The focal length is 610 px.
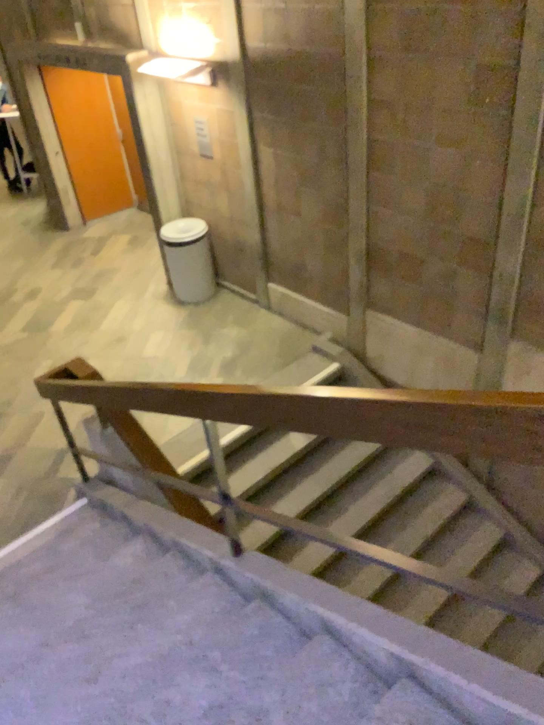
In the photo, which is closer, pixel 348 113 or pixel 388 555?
pixel 388 555

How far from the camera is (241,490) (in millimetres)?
4191

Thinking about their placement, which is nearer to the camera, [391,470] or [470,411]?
[470,411]

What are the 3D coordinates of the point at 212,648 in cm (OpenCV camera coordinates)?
(-20, 101, 209)

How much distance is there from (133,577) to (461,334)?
9.06 feet

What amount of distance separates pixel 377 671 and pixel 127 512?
205 cm

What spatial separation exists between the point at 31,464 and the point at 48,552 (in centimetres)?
123

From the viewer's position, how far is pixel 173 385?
2137 mm

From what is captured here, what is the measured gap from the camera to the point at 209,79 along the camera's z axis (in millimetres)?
4996

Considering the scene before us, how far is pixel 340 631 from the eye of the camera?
185cm

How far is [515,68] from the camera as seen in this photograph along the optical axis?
321cm

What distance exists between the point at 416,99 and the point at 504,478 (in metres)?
2.44

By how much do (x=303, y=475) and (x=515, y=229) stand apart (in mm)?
2233

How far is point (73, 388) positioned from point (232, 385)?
1183 millimetres

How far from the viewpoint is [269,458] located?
14.7 feet

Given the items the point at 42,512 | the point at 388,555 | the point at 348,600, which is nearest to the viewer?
the point at 388,555

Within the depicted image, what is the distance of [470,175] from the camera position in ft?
12.1

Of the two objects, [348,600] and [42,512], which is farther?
[42,512]

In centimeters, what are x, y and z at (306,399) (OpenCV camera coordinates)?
(9, 11, 150)

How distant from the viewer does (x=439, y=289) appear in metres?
4.28

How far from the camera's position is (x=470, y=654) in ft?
5.01

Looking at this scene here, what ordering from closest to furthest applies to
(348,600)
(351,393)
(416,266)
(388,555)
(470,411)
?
1. (470,411)
2. (351,393)
3. (388,555)
4. (348,600)
5. (416,266)

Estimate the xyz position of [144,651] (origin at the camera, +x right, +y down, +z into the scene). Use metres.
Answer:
(-0.47, 1.09, 2.24)
